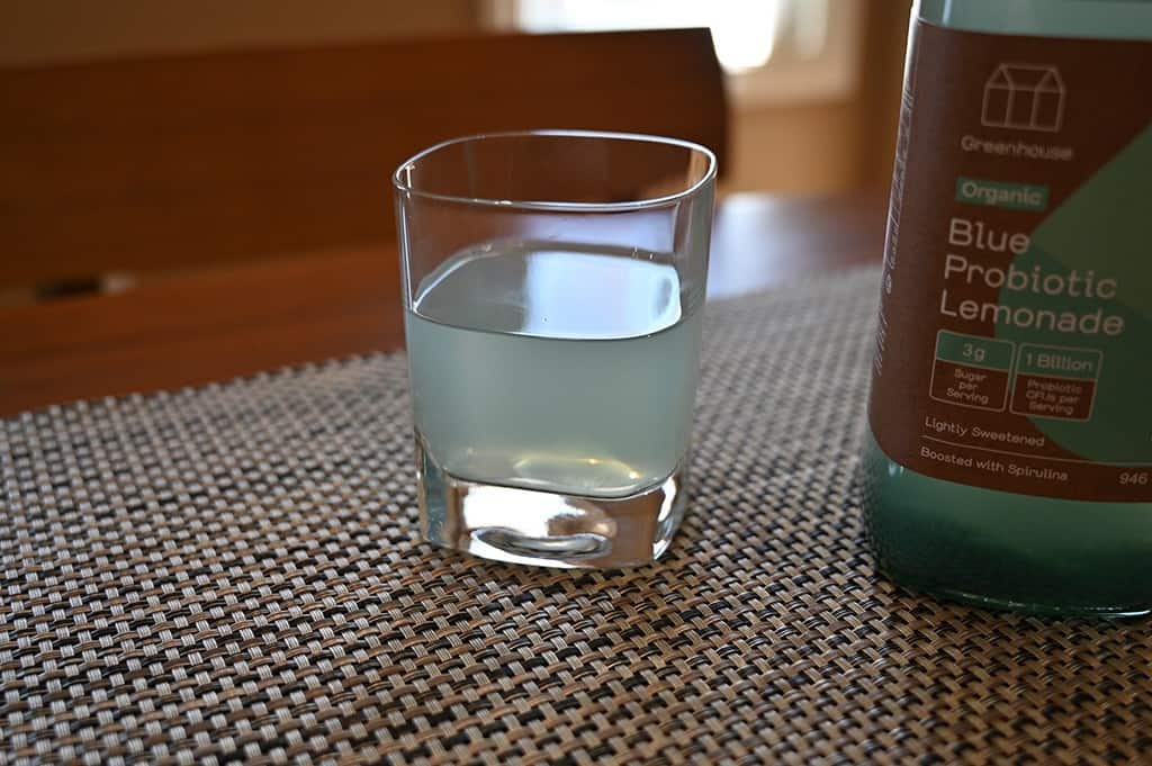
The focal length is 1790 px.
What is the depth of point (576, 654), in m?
0.40
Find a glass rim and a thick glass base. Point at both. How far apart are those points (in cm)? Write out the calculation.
Glass rim: pixel (558, 203), depth ≈ 42.4 cm
Thick glass base: pixel (547, 521), depth ≈ 42.1 cm
Offset across the image ≈ 7.5 cm
Depth offset = 42.4 - 42.1 = 0.3 cm
Straight-line distance = sqrt(offset across the image^2 + depth offset^2) = sqrt(7.5^2 + 0.3^2) = 7.5 cm
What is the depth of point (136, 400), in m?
0.52
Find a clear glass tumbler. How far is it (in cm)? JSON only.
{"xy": [556, 339], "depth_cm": 40.7}
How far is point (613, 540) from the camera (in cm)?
42.3
